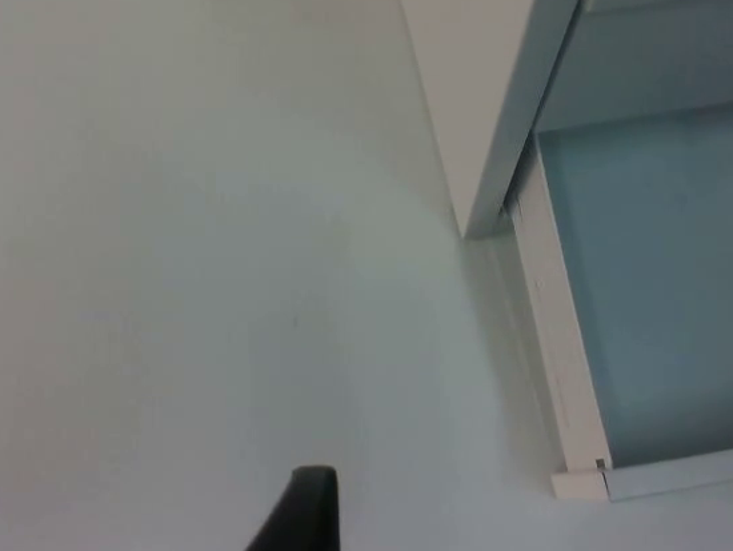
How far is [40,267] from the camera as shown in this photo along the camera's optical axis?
429mm

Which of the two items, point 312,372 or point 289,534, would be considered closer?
point 289,534

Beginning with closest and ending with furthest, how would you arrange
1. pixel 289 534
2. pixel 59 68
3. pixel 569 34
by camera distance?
pixel 289 534 < pixel 569 34 < pixel 59 68

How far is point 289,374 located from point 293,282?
50 mm

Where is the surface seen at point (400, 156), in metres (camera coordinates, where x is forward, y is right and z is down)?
(0.460, 0.019, -0.067)

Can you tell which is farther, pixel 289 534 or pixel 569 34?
pixel 569 34

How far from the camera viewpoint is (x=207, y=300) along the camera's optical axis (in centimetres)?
42.3

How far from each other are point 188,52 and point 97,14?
62 millimetres

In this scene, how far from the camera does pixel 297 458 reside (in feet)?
1.283

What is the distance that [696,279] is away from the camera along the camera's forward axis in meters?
0.430

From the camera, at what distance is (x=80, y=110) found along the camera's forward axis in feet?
1.538

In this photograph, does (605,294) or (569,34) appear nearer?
(569,34)

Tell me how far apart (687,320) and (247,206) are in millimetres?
238

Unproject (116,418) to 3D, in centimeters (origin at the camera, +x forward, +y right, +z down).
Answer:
(39.8, -12.2, 7.0)

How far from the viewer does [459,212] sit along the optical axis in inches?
17.09

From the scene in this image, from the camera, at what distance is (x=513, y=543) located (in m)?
0.377

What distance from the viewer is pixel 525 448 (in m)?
0.395

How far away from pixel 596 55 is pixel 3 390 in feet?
1.023

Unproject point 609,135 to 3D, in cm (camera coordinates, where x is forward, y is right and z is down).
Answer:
(38.4, 11.3, -6.5)

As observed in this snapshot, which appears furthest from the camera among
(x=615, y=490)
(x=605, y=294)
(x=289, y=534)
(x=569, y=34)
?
(x=605, y=294)

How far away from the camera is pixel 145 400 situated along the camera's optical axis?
0.401 m

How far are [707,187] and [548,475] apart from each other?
0.173m

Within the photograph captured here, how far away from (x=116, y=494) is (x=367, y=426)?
122 mm
